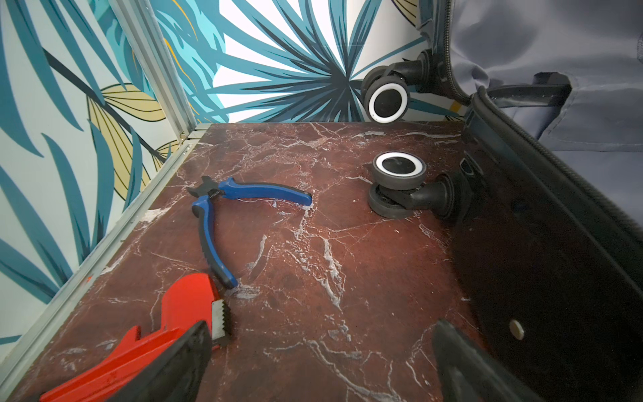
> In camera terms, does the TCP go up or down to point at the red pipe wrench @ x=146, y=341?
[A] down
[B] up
A
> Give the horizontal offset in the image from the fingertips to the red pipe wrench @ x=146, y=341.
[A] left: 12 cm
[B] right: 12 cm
A
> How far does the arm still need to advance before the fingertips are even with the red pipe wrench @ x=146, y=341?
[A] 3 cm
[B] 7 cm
A
